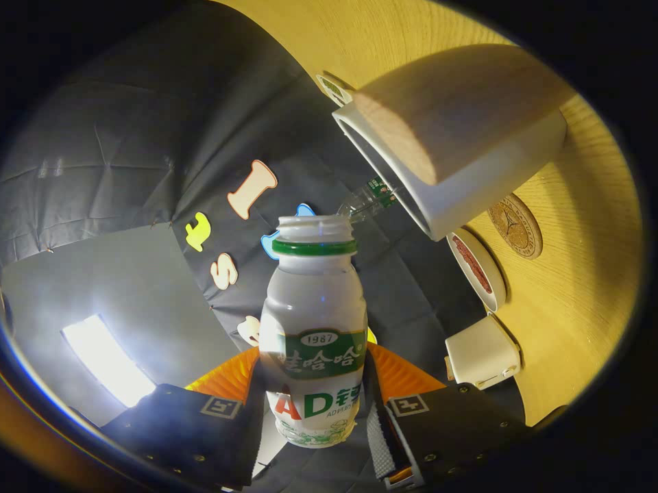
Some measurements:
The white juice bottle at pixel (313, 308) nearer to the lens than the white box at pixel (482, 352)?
Yes

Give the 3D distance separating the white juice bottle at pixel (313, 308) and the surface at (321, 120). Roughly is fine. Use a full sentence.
The actual distance between the white juice bottle at pixel (313, 308) and the surface at (321, 120) is close to 0.90 m.

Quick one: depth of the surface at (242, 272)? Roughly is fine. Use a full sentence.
From where the picture was taken, the surface at (242, 272) is about 1.03 m away.

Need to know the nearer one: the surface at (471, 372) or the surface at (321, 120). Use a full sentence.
For the surface at (471, 372) versus the surface at (321, 120), closer to the camera is the surface at (471, 372).

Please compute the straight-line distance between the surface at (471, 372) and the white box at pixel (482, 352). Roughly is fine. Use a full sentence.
The 3D distance between the surface at (471, 372) and the white box at pixel (482, 352) comes to 0.06 m.

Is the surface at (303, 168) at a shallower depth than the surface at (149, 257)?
Yes

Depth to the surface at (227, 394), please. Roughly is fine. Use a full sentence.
Judging by eye, the surface at (227, 394) is 0.07 m from the camera.

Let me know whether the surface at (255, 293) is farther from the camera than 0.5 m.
Yes

